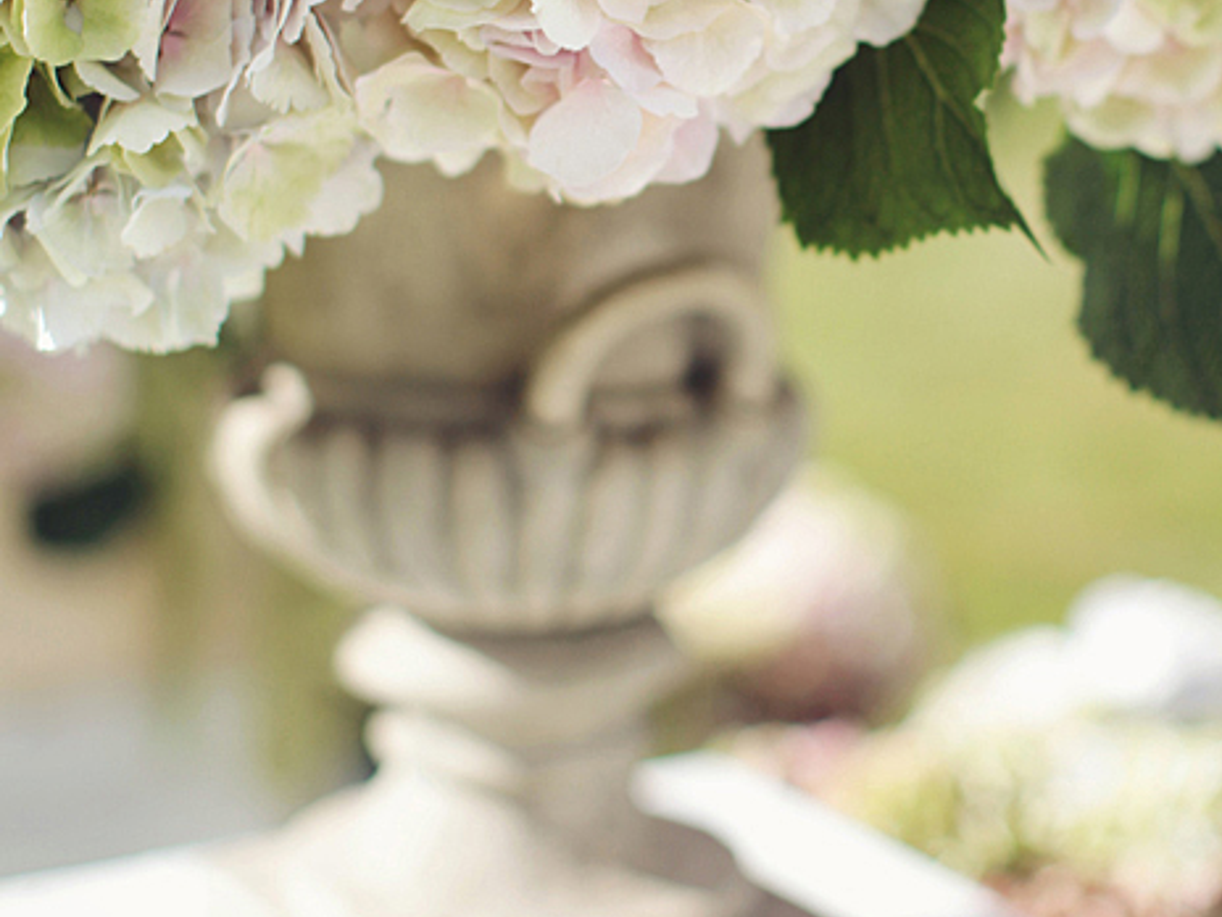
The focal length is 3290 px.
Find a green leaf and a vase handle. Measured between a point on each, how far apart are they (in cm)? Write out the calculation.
Green leaf: pixel (917, 101), depth ≈ 69.3 cm
Vase handle: pixel (651, 312), depth ≈ 79.2 cm
Difference in the image plane ≈ 8.0 cm
Depth difference = 79.2 - 69.3 = 9.9 cm
Straight-line distance = sqrt(difference in the image plane^2 + depth difference^2) = sqrt(8.0^2 + 9.9^2) = 12.7 cm
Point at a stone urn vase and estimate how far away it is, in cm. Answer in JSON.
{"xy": [514, 633], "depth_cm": 82.0}
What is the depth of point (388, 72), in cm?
64.5
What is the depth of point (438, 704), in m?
0.816
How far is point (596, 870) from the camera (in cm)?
82.4
